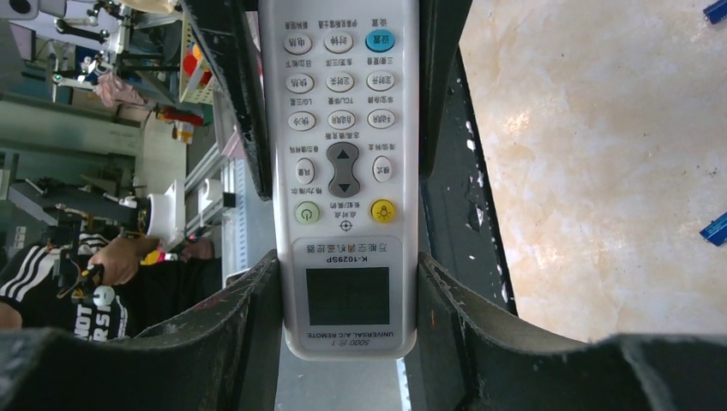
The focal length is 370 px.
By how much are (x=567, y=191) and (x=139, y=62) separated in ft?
10.425

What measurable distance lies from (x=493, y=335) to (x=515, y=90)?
0.268 metres

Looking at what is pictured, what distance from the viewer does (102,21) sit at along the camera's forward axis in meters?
2.343

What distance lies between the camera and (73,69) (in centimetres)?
278.2

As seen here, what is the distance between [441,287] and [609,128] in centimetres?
20.8

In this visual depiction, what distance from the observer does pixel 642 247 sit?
0.722 feet

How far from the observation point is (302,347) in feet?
0.440

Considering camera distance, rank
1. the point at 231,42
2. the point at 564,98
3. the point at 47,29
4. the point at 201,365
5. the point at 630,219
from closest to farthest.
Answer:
the point at 201,365
the point at 231,42
the point at 630,219
the point at 564,98
the point at 47,29

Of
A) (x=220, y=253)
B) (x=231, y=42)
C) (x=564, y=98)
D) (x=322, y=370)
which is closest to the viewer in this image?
(x=231, y=42)

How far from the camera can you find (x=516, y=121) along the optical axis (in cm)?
29.0

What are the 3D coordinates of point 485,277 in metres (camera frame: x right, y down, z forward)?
(0.098, 0.056, 0.298)

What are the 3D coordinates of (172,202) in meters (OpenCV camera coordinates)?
(-0.472, -0.014, 0.912)

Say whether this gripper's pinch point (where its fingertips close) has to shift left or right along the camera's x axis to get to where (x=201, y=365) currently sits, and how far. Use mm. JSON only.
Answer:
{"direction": "left", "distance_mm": 20}

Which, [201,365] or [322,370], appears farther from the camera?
[322,370]

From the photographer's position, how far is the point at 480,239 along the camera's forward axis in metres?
0.305

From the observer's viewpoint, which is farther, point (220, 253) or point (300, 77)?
point (220, 253)

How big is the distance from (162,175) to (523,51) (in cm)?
426.1

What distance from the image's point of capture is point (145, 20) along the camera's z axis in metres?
2.425

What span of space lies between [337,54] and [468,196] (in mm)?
230

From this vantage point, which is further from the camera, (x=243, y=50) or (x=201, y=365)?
(x=243, y=50)

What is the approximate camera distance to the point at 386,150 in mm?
118

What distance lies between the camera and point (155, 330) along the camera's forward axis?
0.075 meters

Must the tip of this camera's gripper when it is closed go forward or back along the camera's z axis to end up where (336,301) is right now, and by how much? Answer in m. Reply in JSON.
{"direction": "back", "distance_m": 0.020}

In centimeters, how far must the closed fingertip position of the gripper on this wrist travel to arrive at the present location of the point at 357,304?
2.4

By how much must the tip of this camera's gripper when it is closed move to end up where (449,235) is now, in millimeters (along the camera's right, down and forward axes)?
(80, 3, 178)

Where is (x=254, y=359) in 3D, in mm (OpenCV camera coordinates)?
(-25, 35, 85)

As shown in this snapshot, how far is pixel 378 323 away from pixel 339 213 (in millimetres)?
42
